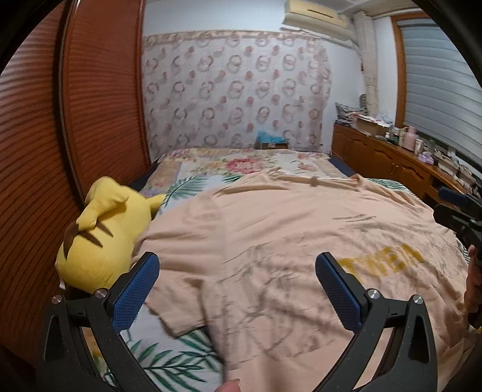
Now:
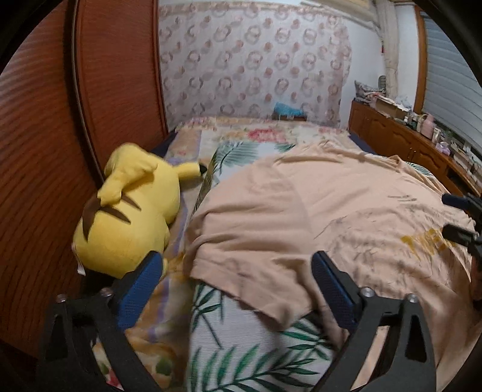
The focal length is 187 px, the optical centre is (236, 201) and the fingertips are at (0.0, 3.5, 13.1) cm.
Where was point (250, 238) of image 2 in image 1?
[170, 260]
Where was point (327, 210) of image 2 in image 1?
[250, 236]
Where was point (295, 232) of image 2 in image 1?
[209, 256]
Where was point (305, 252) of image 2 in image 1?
[210, 274]
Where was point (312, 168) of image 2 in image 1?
[253, 197]
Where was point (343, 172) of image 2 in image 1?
[287, 197]
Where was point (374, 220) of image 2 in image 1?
[305, 244]
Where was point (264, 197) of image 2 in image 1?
[193, 226]
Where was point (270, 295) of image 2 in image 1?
[169, 305]
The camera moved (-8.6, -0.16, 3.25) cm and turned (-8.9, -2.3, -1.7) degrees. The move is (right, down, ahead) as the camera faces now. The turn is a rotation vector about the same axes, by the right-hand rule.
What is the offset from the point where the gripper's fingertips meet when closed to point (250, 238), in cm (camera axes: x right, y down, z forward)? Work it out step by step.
In image 1: (170, 260)
Lens distortion: too large to triangulate
Depth by eye: about 18.1 cm
Right of the camera = (x - centre x) * depth / focal length = (250 - 236) * 18.1 / 187 = 1.4 cm
Down from the camera = (y - centre y) * depth / focal length = (238 - 201) * 18.1 / 187 = 3.6 cm
Offset = (right, down, depth) - fingertips = (1.4, 3.6, 18.1) - (0.0, 3.5, 13.1) = (1.4, 0.1, 5.0) cm
If I closed now, would that point be between the fingertips? no
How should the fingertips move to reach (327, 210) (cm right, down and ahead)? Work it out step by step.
In image 1: (250, 236)
Lens distortion: too large to triangulate
Depth by eye: about 20.9 cm
Right of the camera: about 11.1 cm
Down from the camera: about 1.1 cm
Offset = (right, down, depth) - fingertips = (11.1, 1.1, 20.9) - (0.0, 3.5, 13.1) = (11.1, -2.4, 7.8) cm
If I closed now, would that point be between the fingertips? no
